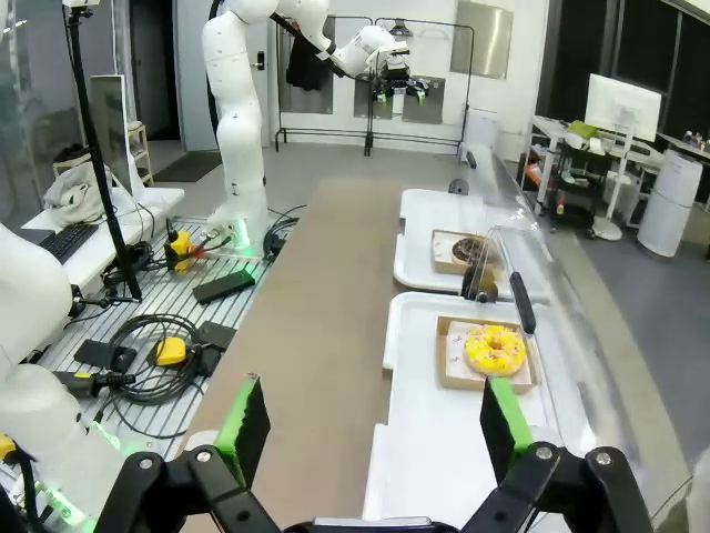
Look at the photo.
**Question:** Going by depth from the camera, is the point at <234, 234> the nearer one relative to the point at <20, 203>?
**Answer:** Yes.

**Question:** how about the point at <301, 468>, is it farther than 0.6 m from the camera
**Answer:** No.

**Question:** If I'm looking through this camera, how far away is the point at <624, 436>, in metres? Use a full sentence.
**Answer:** The estimated depth of the point at <624, 436> from the camera is 0.28 m.

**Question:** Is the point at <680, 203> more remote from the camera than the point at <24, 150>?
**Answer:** Yes.

